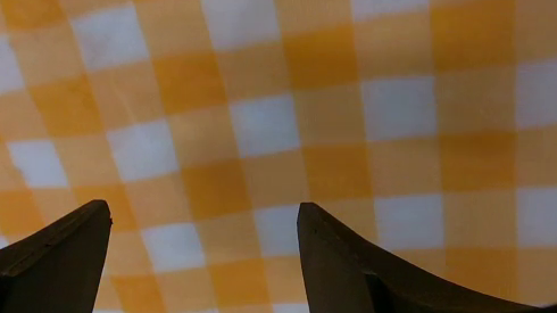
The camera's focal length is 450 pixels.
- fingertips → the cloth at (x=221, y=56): 0.067 meters
